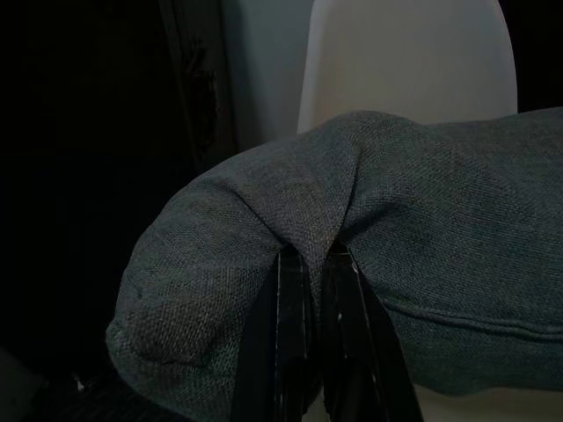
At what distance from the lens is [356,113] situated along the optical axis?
0.131 meters

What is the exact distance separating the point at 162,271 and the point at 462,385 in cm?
9.3

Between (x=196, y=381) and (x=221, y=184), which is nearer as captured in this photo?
(x=196, y=381)

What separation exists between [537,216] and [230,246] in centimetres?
8.9

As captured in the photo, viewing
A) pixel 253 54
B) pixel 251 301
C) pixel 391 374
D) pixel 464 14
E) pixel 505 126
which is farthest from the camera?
pixel 253 54

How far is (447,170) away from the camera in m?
0.103

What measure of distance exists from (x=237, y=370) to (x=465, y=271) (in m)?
0.068

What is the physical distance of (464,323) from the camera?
0.094m

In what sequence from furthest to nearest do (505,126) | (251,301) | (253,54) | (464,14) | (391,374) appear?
1. (253,54)
2. (464,14)
3. (505,126)
4. (251,301)
5. (391,374)

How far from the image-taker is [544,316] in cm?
9.6

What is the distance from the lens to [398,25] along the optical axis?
16.95 inches

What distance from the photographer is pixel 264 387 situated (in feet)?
0.202

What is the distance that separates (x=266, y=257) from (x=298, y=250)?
0.010 meters

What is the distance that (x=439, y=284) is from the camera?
9.7 cm

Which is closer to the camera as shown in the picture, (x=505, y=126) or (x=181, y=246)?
(x=181, y=246)

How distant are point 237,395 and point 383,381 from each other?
0.026 m

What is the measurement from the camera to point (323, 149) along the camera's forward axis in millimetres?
123

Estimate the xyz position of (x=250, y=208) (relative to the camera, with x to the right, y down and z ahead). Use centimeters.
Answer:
(-1.1, 0.0, 11.2)

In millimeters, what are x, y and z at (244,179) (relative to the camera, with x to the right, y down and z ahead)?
(-14, -10, 119)

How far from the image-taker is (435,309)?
9.6 cm

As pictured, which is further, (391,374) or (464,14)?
(464,14)

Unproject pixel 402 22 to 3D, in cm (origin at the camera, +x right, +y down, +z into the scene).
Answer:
(14.3, -22.8, 43.1)
